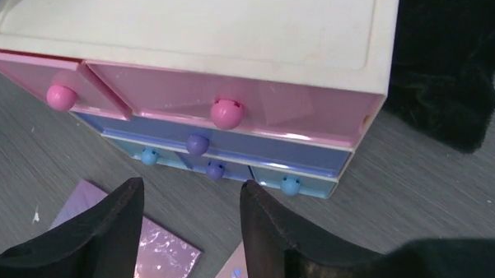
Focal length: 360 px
(1) The blue drawer at (304, 159): left or right of the hand? Use a full sentence.
Solution: Measured against the claw, the blue drawer at (304, 159) lies right.
(2) Along the direction of approach, how far does the blue drawer at (304, 159) lie ahead of the tips, in mm? Use a full sentence.
Solution: The along-axis distance from the fingertips to the blue drawer at (304, 159) works out to 74 mm.
